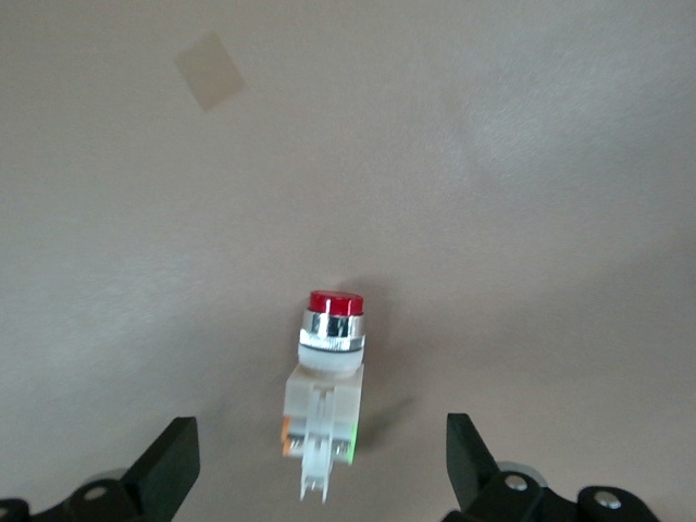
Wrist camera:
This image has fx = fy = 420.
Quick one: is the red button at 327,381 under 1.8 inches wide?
Yes
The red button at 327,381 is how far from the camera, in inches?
It's roughly 6.9 inches from the lens.
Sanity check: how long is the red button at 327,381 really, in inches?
3.3 inches, roughly.
